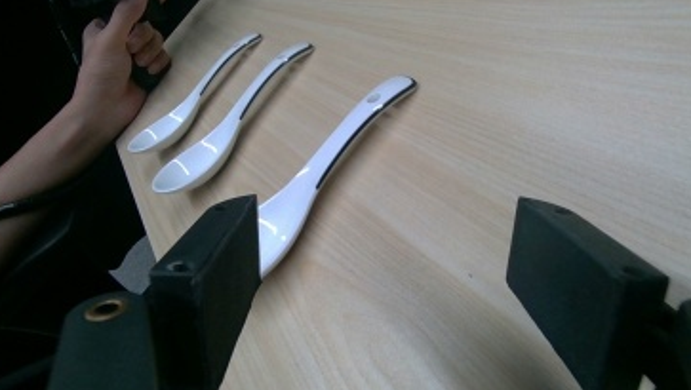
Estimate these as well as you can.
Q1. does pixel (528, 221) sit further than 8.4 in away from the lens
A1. no

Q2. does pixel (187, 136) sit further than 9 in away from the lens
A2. yes

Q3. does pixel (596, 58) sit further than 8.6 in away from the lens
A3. no

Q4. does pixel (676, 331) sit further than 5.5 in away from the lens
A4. no

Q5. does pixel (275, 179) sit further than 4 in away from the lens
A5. yes

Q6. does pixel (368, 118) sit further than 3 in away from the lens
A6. yes

